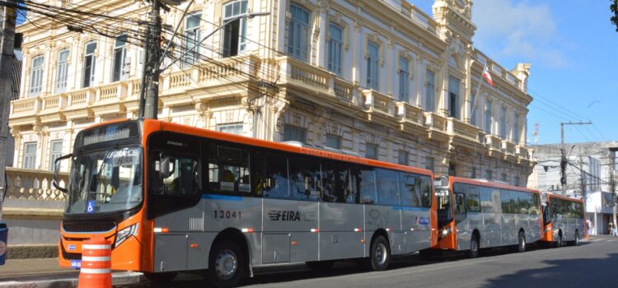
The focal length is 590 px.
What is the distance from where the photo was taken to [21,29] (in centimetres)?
3128

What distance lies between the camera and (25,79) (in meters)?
31.1

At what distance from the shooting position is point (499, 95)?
141 ft

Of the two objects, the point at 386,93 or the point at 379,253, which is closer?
the point at 379,253

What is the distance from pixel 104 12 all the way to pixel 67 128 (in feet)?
18.6

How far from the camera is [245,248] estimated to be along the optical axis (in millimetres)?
12922

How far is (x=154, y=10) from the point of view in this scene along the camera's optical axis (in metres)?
16.0

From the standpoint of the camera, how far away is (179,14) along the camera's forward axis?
24734 millimetres

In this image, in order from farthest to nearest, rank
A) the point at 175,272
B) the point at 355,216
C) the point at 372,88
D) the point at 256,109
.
the point at 372,88 → the point at 256,109 → the point at 355,216 → the point at 175,272

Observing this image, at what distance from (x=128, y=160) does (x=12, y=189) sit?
22.2ft

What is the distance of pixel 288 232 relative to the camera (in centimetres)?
1399

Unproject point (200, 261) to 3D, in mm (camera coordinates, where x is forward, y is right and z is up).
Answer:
(11734, -2140, -2319)

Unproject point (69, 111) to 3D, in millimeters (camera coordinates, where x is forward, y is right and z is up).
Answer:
(27422, -11048, 1502)

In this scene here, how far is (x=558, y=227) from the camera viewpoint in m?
33.0

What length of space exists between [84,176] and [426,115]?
22.7m

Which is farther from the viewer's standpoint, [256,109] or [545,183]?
[545,183]

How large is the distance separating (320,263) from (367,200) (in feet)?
7.62

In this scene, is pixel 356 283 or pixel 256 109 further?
pixel 256 109

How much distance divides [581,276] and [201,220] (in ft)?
33.1

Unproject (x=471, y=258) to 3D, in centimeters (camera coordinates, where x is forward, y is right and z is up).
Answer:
(2272, 622, -440)

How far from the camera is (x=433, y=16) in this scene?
3434 centimetres

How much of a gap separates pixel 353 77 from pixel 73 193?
16.5m

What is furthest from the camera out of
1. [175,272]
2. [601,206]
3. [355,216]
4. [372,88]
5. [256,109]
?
[601,206]
